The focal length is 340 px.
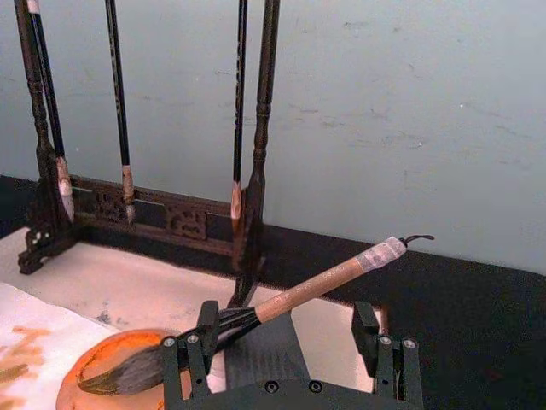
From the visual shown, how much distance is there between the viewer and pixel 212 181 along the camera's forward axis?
54.2cm

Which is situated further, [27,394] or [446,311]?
[446,311]

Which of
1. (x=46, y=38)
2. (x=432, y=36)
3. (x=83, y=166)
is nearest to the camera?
(x=432, y=36)

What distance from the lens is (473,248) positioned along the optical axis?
47.1 cm

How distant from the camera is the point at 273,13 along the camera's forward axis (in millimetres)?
263

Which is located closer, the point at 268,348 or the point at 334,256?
the point at 268,348

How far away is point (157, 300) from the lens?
358 millimetres

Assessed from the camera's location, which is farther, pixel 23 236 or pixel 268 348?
pixel 23 236

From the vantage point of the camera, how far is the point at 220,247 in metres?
0.357

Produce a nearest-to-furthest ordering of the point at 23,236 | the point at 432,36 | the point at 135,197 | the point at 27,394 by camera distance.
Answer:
the point at 27,394, the point at 135,197, the point at 432,36, the point at 23,236

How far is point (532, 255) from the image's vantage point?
0.455m

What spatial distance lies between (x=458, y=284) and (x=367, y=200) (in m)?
0.159

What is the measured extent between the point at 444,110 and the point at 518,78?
0.265 feet

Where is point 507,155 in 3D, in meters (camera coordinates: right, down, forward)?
(0.294, -0.063, 0.414)

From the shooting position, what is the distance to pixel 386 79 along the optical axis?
41.6cm

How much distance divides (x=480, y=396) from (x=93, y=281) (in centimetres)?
39.8

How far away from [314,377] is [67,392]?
7.50 inches

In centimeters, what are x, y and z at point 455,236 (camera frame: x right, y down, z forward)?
(26.0, 4.3, 47.1)

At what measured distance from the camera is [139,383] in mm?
240

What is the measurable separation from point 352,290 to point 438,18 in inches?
12.91

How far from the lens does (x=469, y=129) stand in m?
0.414

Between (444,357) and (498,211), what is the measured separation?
0.766 feet

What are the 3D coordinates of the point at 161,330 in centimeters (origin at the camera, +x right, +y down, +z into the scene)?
(-10.1, 11.6, 30.9)
